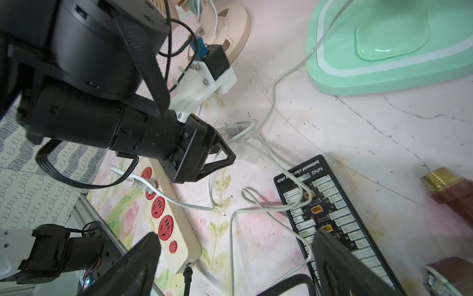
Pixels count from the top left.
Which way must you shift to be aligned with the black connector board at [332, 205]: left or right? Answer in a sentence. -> In this image, the black connector board at [332, 205] sits on the gripper's right.
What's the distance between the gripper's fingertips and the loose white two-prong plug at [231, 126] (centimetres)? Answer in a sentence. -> The straight-line distance between the gripper tips and the loose white two-prong plug at [231, 126] is 23.5 cm.
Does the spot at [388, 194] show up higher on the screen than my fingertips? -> Yes.
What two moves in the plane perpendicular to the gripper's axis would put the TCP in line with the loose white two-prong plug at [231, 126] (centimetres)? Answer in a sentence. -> To center the loose white two-prong plug at [231, 126] on the tool axis, the gripper moves 0.7 cm to the left and 2.4 cm down.
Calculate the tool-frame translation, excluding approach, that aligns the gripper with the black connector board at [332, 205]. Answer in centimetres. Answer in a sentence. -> The sideways and vertical offset from the gripper's axis to the black connector board at [332, 205] is 10.6 cm to the right and 4.7 cm down.
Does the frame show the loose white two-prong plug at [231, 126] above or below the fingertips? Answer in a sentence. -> The loose white two-prong plug at [231, 126] appears above the fingertips in the frame.
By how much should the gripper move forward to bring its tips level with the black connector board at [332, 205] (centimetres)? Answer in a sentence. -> Along where the gripper points, the separation between its tips and the black connector board at [332, 205] is 7.1 cm.
